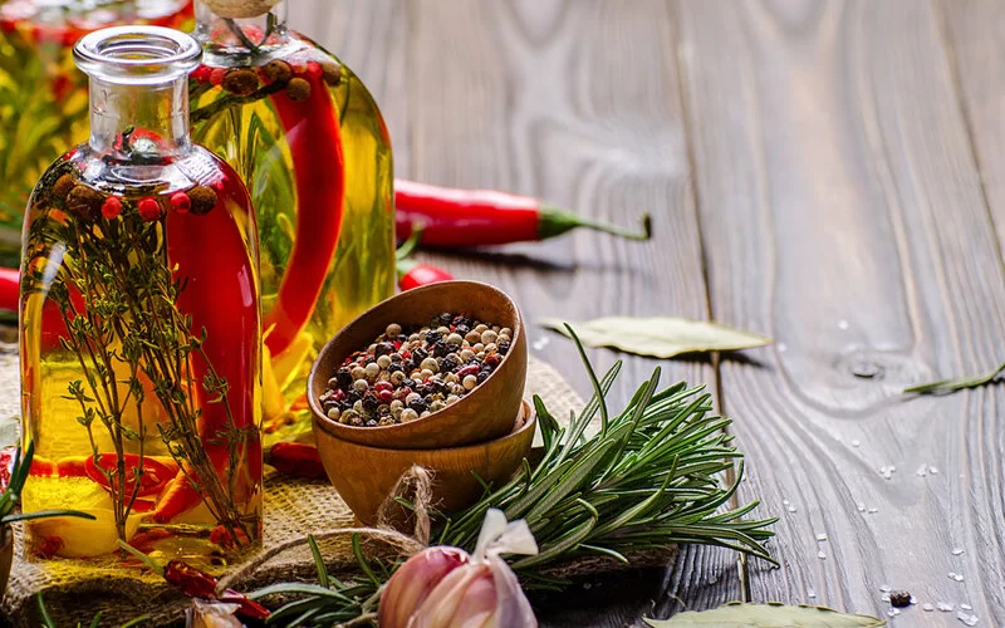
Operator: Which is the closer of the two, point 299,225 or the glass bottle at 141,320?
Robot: glass bottle at 141,320
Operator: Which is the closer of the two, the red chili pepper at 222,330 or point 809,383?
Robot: red chili pepper at 222,330
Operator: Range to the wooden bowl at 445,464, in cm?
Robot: 70.1
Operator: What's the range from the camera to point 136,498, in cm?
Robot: 70.4
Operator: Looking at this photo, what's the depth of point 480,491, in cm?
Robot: 71.5
